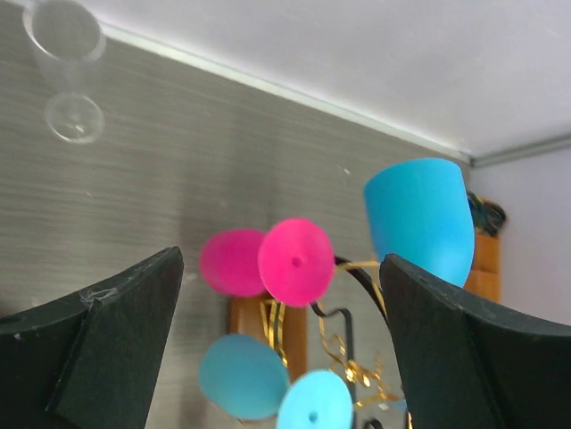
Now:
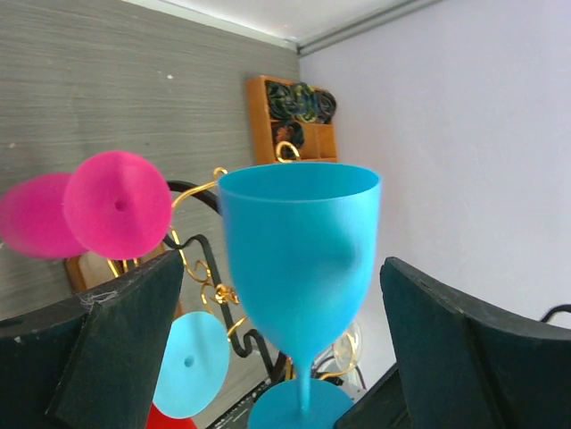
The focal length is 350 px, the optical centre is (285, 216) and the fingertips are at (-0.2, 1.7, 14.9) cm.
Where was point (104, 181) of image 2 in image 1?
[289, 241]
